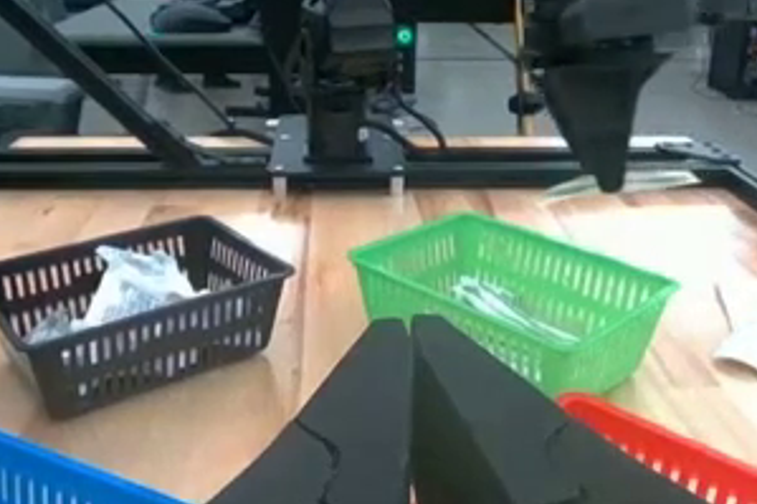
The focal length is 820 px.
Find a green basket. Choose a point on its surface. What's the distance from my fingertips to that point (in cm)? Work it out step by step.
Where the fingertips would meet: pixel (420, 349), depth ≈ 10.9 cm
Green basket: pixel (581, 292), depth ≈ 48.5 cm
Forward = object depth - fingertip depth = 48.5 - 10.9 = 37.6 cm
Right of the fingertips ≈ 13.2 cm
Down from the fingertips ≈ 3.1 cm
Total distance = √(forward² + right² + down²) = √(37.6² + 13.2² + 3.1²) = 40.0 cm
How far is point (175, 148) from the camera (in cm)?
78.6
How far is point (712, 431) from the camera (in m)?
0.412
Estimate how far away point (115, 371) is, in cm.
42.5
